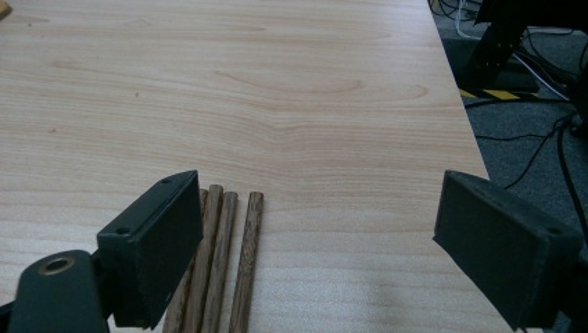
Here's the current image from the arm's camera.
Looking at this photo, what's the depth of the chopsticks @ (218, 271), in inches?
4.8in

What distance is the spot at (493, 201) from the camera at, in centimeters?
7.3cm

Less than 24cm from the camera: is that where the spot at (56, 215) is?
Yes

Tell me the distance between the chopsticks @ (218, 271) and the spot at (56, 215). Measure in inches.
3.4in

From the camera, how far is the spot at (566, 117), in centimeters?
104.0cm

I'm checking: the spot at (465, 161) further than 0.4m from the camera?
No

